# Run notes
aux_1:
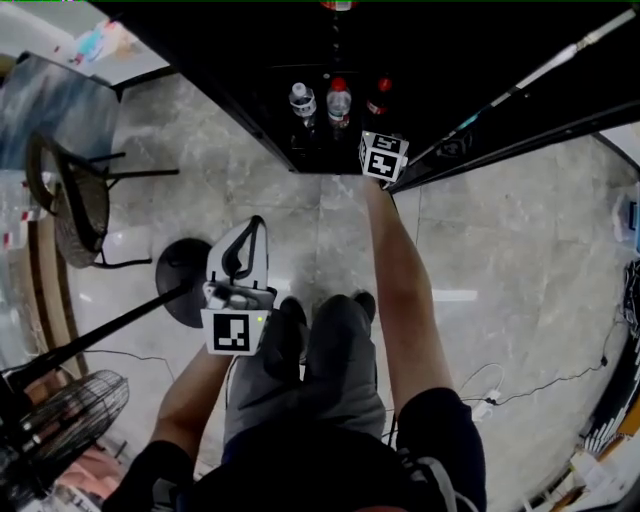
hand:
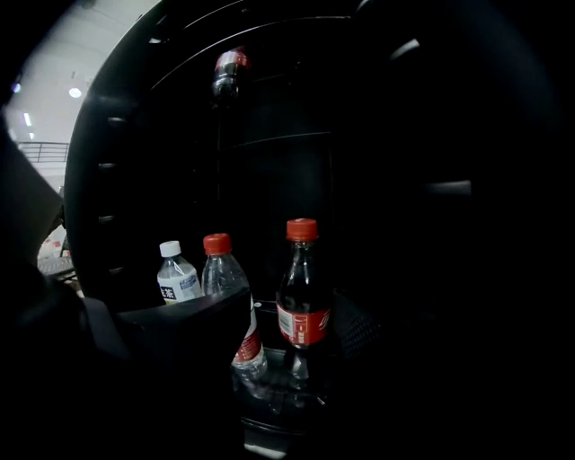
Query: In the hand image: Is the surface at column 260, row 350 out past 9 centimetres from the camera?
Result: Yes
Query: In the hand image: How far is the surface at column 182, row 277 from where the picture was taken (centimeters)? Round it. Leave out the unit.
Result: 15
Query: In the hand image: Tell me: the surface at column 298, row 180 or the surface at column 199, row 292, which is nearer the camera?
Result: surface at column 199, row 292
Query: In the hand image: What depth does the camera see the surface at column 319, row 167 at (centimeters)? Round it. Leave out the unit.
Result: 25
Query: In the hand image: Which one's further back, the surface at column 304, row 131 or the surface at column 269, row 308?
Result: surface at column 269, row 308
